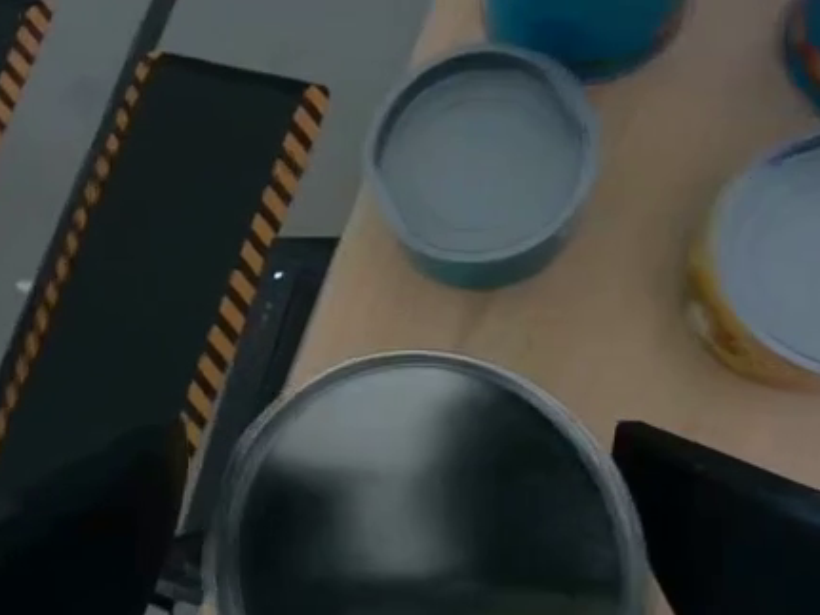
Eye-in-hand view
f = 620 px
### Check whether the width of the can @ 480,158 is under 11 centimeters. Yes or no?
Yes.

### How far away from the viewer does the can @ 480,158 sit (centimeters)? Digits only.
17.6

